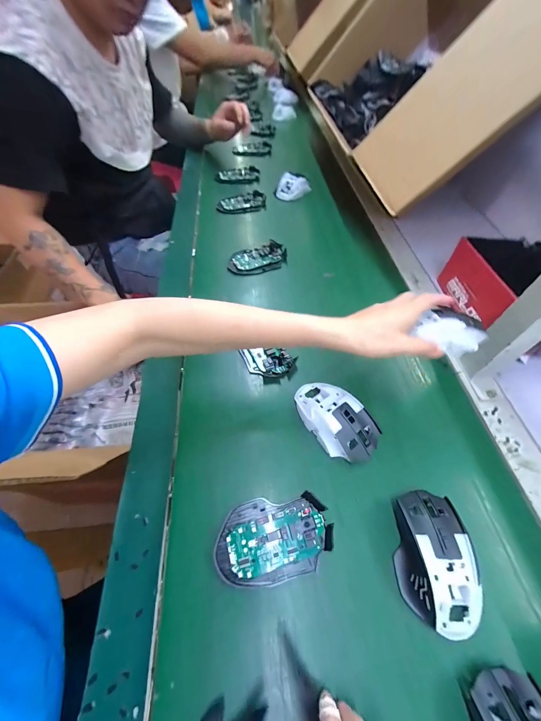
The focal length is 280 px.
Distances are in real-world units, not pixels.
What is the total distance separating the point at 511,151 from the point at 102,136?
2.892 feet

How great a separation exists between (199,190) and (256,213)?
0.162m

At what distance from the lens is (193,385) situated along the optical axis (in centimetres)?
43.1

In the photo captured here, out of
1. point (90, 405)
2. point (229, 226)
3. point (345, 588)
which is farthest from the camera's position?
point (229, 226)

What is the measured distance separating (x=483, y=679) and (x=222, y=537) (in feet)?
0.790

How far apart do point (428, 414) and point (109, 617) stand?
18.06 inches

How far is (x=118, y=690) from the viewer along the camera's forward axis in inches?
8.89

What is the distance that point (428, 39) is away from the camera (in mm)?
738

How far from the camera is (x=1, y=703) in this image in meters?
0.183

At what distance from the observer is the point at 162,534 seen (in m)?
0.291

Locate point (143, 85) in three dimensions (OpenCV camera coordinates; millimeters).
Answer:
(-340, -736, 758)

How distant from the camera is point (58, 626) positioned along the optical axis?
245 mm

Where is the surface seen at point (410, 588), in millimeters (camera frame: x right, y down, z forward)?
(133, 216, 268)

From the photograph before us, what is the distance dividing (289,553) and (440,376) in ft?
1.104

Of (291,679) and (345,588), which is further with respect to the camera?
(345,588)

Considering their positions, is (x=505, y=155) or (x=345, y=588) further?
(x=505, y=155)

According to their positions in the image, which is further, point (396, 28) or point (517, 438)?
point (396, 28)

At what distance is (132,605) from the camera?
25.8cm

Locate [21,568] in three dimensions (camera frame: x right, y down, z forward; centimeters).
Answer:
(-19.9, 16.7, 22.7)

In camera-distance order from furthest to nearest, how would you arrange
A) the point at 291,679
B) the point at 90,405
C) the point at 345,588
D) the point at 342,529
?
the point at 90,405, the point at 342,529, the point at 345,588, the point at 291,679

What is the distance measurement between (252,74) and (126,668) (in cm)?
192.6

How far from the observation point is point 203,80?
1244 mm

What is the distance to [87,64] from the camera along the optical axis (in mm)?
596
